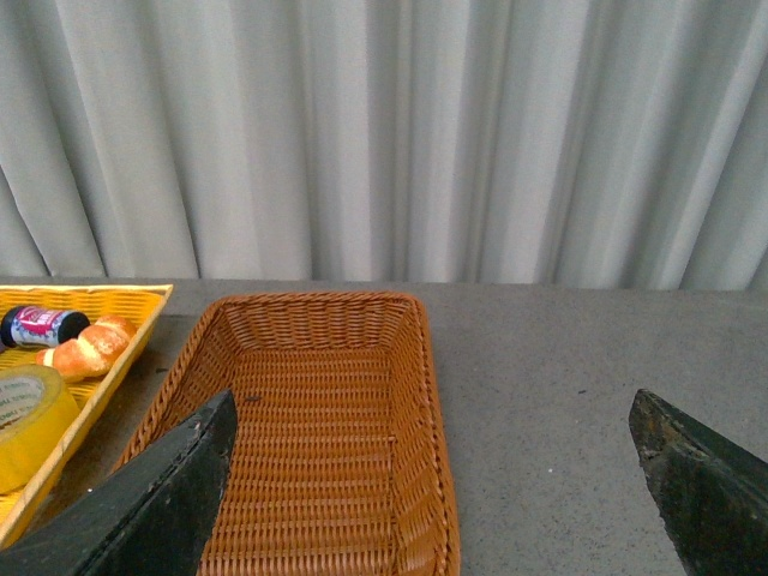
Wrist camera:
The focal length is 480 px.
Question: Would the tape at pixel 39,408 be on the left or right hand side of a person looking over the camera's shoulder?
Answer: Left

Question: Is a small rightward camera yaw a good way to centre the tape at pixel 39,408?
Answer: No

